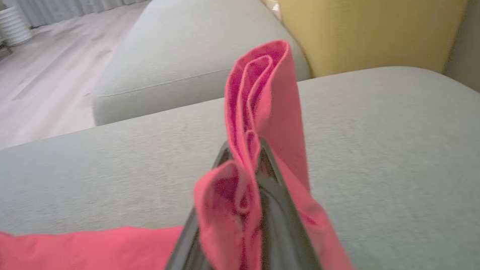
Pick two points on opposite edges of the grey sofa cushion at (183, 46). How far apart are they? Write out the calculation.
Real size ~ 50.0 cm
Edge pixels: (108, 64), (281, 25)
Size in the image = sqrt((281 - 108)**2 + (64 - 25)**2) = 177 px
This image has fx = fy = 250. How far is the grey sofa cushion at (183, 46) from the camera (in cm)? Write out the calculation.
Distance = focal length * real size / size in the image = 250 * 50.0 / 177 = 70.6 cm
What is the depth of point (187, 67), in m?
0.596
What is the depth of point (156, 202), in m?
0.256
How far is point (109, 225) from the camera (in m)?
0.245
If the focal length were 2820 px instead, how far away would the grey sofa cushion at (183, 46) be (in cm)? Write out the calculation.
Distance = focal length * real size / size in the image = 2820 * 50.0 / 177 = 796.6 cm
